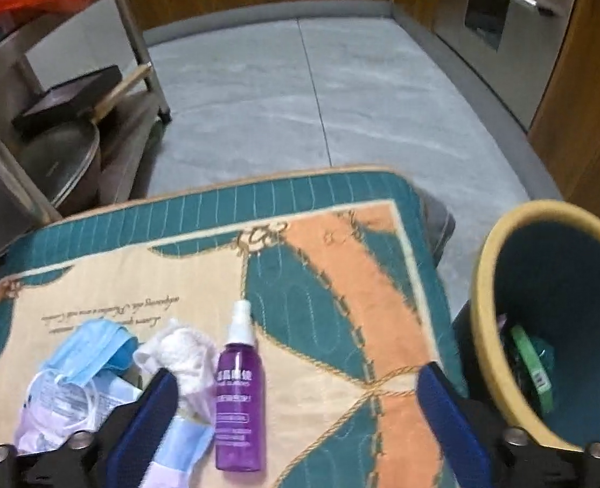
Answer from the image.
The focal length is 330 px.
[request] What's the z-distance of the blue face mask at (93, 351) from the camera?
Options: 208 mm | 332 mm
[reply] 208 mm
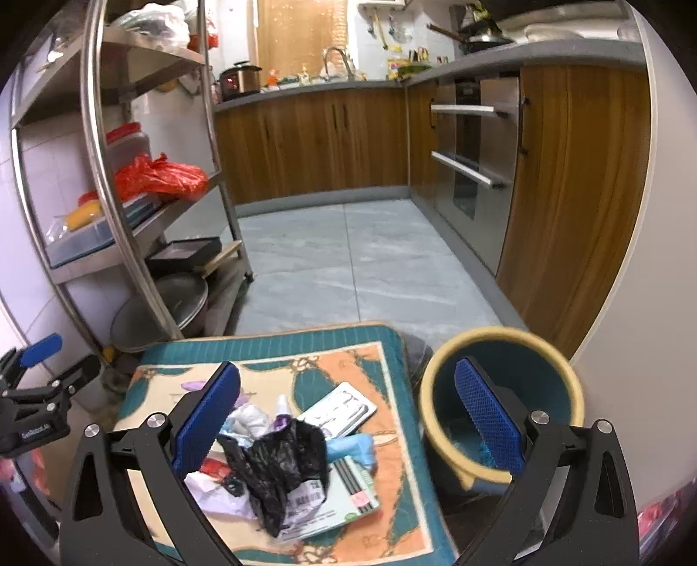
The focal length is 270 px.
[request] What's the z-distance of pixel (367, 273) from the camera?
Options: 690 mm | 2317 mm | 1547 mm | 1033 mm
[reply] 1033 mm
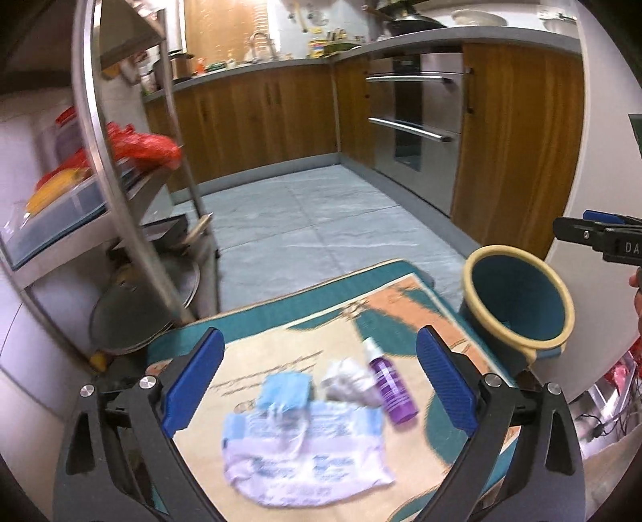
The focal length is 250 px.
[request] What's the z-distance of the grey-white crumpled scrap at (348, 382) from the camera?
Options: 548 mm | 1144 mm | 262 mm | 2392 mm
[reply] 262 mm
